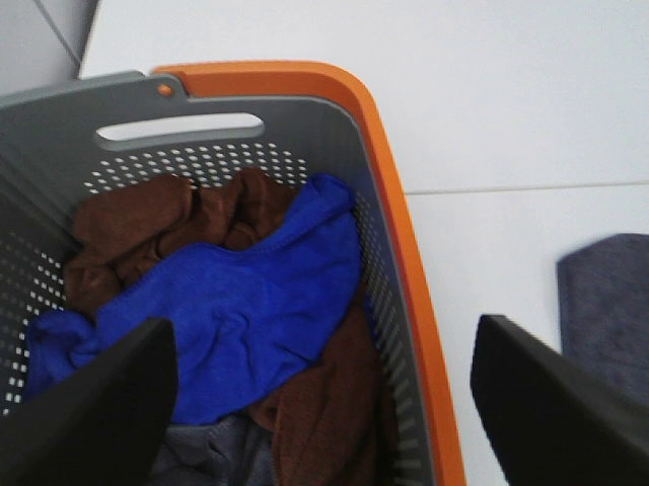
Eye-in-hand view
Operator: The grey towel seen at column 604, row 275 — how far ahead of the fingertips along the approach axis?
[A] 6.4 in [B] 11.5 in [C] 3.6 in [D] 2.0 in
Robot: [B] 11.5 in
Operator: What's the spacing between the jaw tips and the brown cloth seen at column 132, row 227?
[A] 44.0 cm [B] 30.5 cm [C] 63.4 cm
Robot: [B] 30.5 cm
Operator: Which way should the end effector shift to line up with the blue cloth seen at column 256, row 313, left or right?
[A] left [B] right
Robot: [A] left
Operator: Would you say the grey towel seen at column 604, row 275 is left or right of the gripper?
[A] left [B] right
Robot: [B] right
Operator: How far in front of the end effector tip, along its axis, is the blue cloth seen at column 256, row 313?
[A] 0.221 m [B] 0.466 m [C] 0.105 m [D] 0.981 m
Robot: [A] 0.221 m
